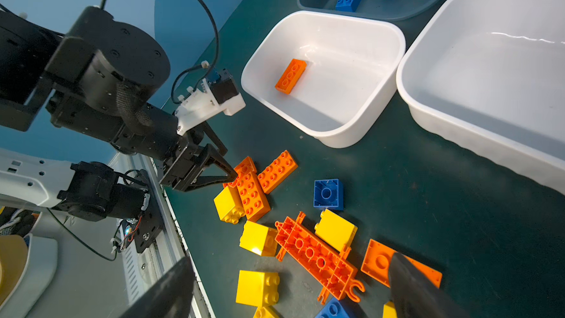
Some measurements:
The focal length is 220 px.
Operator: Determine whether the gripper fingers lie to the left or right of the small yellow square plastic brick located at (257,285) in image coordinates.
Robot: right
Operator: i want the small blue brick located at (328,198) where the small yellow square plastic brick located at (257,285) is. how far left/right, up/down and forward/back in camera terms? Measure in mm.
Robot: left: 84 millimetres, down: 94 millimetres and back: 8 millimetres
